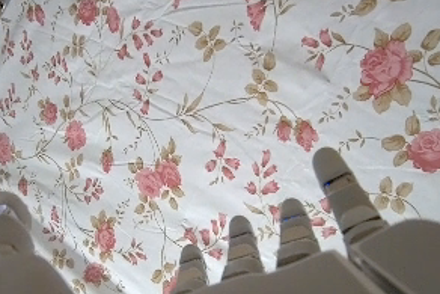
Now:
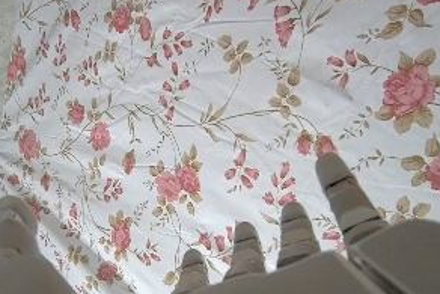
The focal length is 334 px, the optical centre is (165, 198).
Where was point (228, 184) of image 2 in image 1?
[209, 176]
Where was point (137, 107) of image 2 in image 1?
[112, 103]
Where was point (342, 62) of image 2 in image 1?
[317, 42]
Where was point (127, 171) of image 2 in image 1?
[106, 169]
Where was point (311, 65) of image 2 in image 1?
[285, 48]
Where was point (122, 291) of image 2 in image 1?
[111, 292]
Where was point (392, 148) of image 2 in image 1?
[372, 129]
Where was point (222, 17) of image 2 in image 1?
[191, 2]
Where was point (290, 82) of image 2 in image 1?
[265, 66]
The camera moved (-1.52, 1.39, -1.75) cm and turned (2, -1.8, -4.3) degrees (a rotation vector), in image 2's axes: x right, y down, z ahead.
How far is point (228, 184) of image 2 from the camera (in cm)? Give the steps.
Match in image 1: (209, 176)
Lens distortion: small
With the camera's turn undone = (209, 176) rotated by (-2, 1.8, 4.3) degrees = (221, 191)
Shift in x = 221 − 228 = -7 px, too small to triangulate
Depth by eye ≈ 56.9 cm
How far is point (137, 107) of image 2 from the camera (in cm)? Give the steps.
Match in image 1: (112, 103)
Lens distortion: small, but non-square pixels can throw off triangulation
Depth by eye ≈ 66.1 cm
